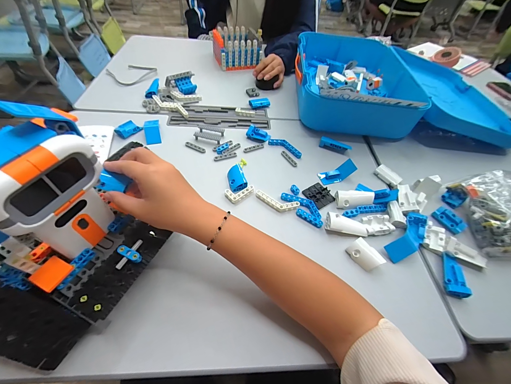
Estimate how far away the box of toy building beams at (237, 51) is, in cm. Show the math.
Opposite edges: (212, 49), (262, 49)
Physical size ≈ 15.6 cm
Size in the image = 262 − 212 = 50 px
Focal length ≈ 230 px
Distance = focal length × physical size / size in the image = 230 × 15.6 / 50 = 71.8 cm
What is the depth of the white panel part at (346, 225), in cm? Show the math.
Opposite edges: (325, 221), (367, 230)
Physical size ≈ 7.4 cm
Size in the image = √((367 − 325)² + (230 − 221)²) = 43 px
Distance = focal length × physical size / size in the image = 230 × 7.4 / 43 = 39.6 cm
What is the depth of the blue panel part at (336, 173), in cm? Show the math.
Opposite edges: (321, 181), (355, 165)
Physical size ≈ 7.9 cm
Size in the image = √((355 − 321)² + (181 − 165)²) = 38 px
Distance = focal length × physical size / size in the image = 230 × 7.9 / 38 = 47.8 cm
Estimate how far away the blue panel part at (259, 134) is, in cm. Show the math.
Opposite edges: (247, 129), (268, 140)
Physical size ≈ 5.3 cm
Size in the image = √((268 − 247)² + (140 − 129)²) = 24 px
Distance = focal length × physical size / size in the image = 230 × 5.3 / 24 = 50.8 cm
